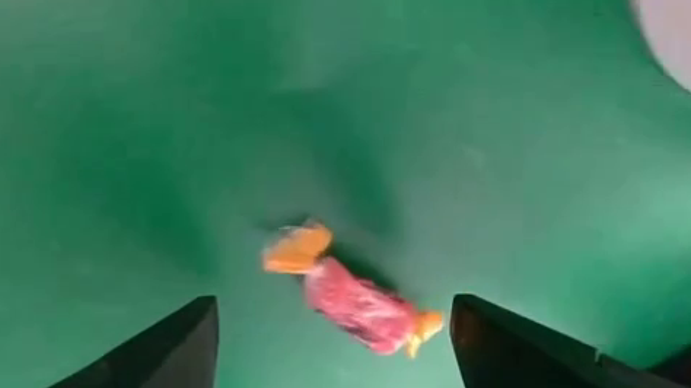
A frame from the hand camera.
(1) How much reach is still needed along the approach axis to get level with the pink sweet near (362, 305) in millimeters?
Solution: That'd be 12 millimetres.
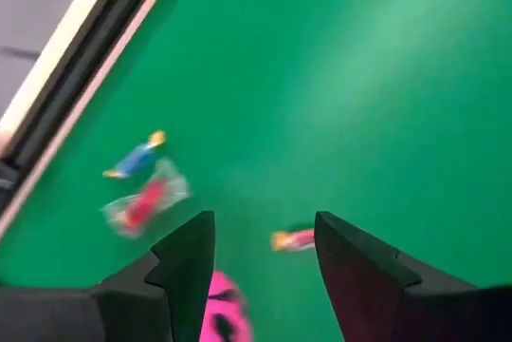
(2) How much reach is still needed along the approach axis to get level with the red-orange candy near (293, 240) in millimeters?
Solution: That'd be 131 millimetres.
